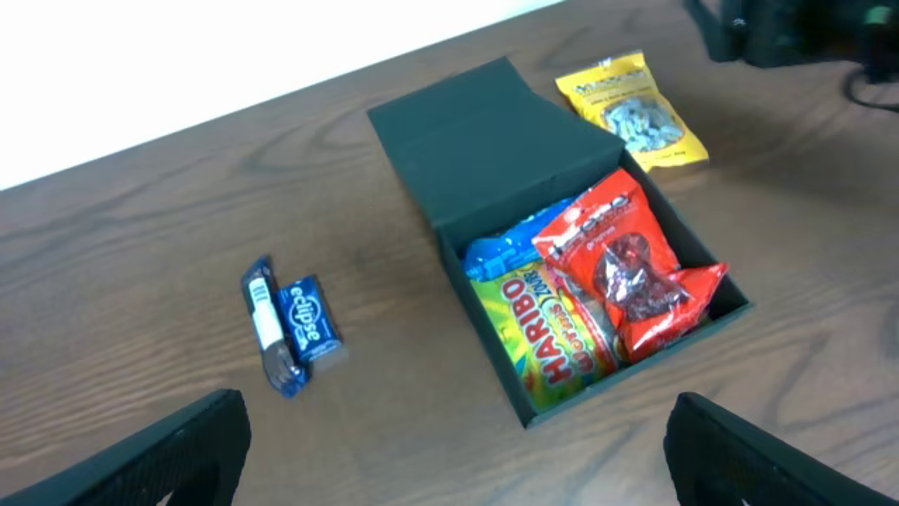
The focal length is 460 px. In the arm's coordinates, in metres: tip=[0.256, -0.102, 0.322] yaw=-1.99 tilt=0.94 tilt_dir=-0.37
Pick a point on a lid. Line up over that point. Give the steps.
Lid: at (479, 139)
Spot straight below the gripper: (474, 474)
Error right in the image ≈ 0.010 m
Error up in the image ≈ 0.338 m
Image right, in the arm's axes = (cos(yaw), sin(yaw)) = (cos(-1.99), sin(-1.99)) = (-0.407, -0.913)
Image up, in the arm's axes = (-sin(yaw), cos(yaw)) = (0.913, -0.407)
Move = error right × image right + error up × image up = 0.010 × (-0.407, -0.913) + 0.338 × (0.913, -0.407) = (0.305, -0.147) m
New position = tip + move = (0.256, -0.102) + (0.305, -0.147) = (0.561, -0.249) m
Length of the move = √(0.305² + (-0.147)²) = 0.339 m
Lined up before the move (within 0.02 m)? 0.339 ≥ 0.02, so no
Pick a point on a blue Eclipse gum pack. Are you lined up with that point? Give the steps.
Blue Eclipse gum pack: at (304, 307)
Spot straight below the gripper: (474, 474)
Error right in the image ≈ -0.165 m
Error up in the image ≈ 0.146 m
Image right, in the arm's axes = (cos(yaw), sin(yaw)) = (cos(-1.99), sin(-1.99)) = (-0.407, -0.913)
Image up, in the arm's axes = (-sin(yaw), cos(yaw)) = (0.913, -0.407)
Move = error right × image right + error up × image up = -0.165 × (-0.407, -0.913) + 0.146 × (0.913, -0.407) = (0.200, 0.091) m
New position = tip + move = (0.256, -0.102) + (0.200, 0.091) = (0.456, -0.011) m
Length of the move = √(0.200² + 0.091²) = 0.220 m
Lined up (within 0.02 m)? 0.220 ≥ 0.02, so no
